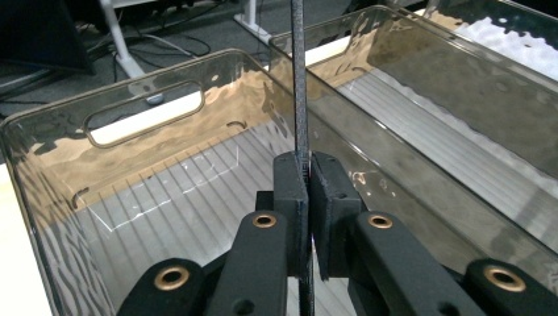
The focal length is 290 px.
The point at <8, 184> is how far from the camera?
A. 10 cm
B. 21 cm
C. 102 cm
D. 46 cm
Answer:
B.
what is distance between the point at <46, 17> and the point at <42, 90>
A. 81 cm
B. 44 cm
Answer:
B.
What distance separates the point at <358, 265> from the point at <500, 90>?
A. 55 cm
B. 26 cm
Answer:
B.
